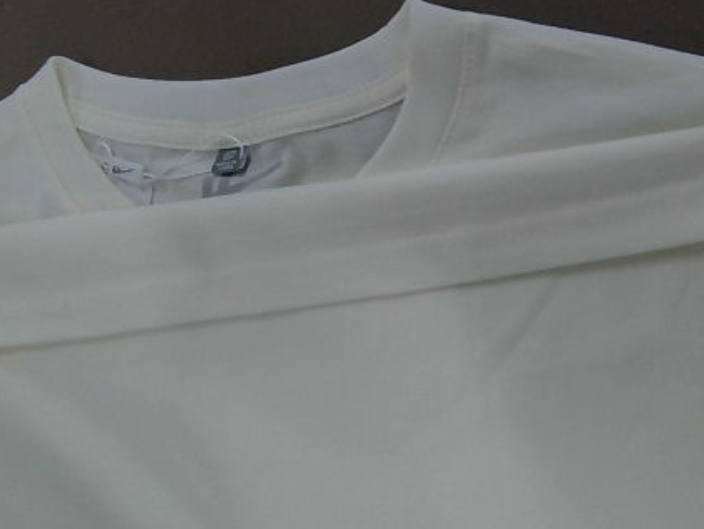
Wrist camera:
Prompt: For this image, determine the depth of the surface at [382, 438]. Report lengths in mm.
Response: about 294 mm

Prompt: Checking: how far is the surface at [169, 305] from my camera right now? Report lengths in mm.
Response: about 317 mm

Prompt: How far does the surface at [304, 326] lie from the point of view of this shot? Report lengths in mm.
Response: about 300 mm

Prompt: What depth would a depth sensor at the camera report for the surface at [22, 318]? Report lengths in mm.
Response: about 342 mm

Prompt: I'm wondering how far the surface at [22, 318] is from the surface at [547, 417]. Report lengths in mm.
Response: about 225 mm

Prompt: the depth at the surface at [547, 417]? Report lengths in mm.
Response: about 273 mm

